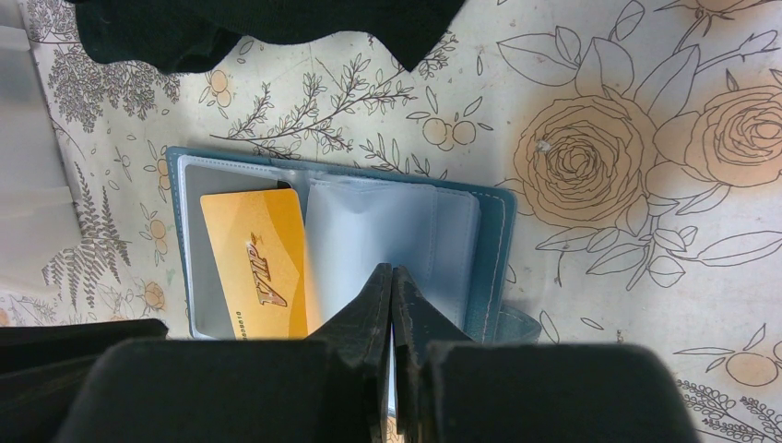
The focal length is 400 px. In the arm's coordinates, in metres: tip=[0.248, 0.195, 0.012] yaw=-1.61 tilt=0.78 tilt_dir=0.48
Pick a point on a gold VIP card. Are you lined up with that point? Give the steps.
Gold VIP card: at (254, 219)
Where the gripper would land if lowered vertically: (403, 267)
Gap right in the picture ≈ -0.060 m
Gap up in the picture ≈ 0.017 m
Picture right, in the arm's axes = (cos(yaw), sin(yaw)) = (cos(-1.61), sin(-1.61)) = (-0.039, -0.999)
Picture up, in the arm's axes = (-sin(yaw), cos(yaw)) = (0.999, -0.039)
Move = gap right × picture right + gap up × picture up = -0.060 × (-0.039, -0.999) + 0.017 × (0.999, -0.039) = (0.019, 0.059) m
Target = tip + move = (0.248, 0.195) + (0.019, 0.059) = (0.267, 0.254) m
Distance to move = √(0.019² + 0.059²) = 0.062 m
Lined up (within 0.02 m)? 0.062 ≥ 0.02, so no
